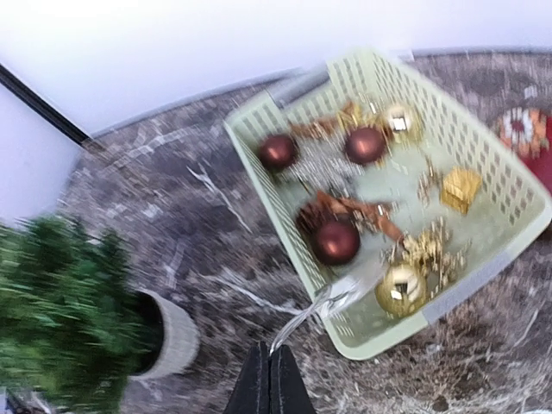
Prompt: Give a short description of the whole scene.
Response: A plastic basket with holes in its sides holds shiny round baubles and other festive decorations on a marbled surface. A bushy plant stands to the left, and dark gripper tips show at the bottom edge. The picture is a little blurry.

Prompt: the spot at pixel (446, 339) further than 40 centimeters from cam
Response: No

Prompt: What is the distance between the camera and the spot at pixel (170, 296)?
Response: 36.8 centimeters

Prompt: Find the real distance, not the image one, between the spot at pixel (373, 222) and the basket at (250, 155).
Response: 15.4 centimeters

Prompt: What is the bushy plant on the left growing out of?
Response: Pot

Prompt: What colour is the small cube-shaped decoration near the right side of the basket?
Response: The cube-shaped decoration is gold.

Prompt: Tell me how far into the scene the basket at (250, 155) sits, measured from the camera.
Response: 32.8 centimeters

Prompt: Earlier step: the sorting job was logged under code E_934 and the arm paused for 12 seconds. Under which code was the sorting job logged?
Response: Code E_934

